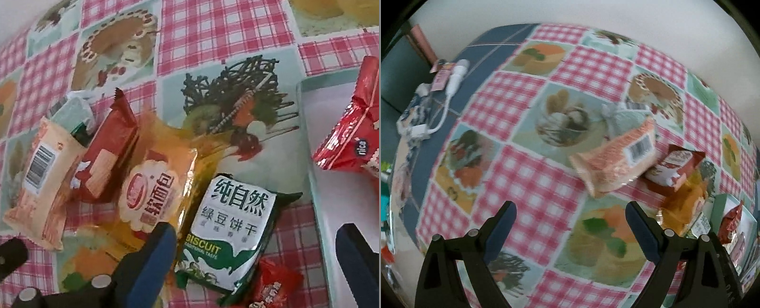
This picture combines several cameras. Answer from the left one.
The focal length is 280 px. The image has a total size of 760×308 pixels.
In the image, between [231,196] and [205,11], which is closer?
[231,196]

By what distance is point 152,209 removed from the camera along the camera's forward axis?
0.514 ft

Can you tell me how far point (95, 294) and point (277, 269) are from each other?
0.112 metres

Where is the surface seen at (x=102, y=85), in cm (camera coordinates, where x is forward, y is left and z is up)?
(26.9, 9.2, 6.8)

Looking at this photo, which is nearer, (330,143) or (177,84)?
(330,143)

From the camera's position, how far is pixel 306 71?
0.618 feet

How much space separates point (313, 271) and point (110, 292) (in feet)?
0.406

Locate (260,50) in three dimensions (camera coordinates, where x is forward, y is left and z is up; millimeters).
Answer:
(209, -55, 85)

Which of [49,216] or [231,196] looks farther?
[49,216]

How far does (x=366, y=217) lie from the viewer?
13.8 cm

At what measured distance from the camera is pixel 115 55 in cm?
27.7

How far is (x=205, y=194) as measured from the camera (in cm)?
16.3

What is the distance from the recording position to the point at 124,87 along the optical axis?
0.832ft

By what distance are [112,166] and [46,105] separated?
0.186m

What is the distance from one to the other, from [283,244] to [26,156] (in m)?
0.291

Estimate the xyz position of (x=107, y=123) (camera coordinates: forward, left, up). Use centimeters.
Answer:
(18.7, 5.8, 2.1)

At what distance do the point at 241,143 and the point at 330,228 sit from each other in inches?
3.27

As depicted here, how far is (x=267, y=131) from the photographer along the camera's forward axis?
185 mm

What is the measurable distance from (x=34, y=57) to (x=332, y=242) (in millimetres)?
434

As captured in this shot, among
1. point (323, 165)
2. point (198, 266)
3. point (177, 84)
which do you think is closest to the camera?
point (323, 165)

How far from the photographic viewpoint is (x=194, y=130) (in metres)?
0.208

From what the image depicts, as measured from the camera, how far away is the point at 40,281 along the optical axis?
0.741 feet

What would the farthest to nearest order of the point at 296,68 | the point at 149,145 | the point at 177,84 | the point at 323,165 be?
the point at 177,84, the point at 296,68, the point at 149,145, the point at 323,165
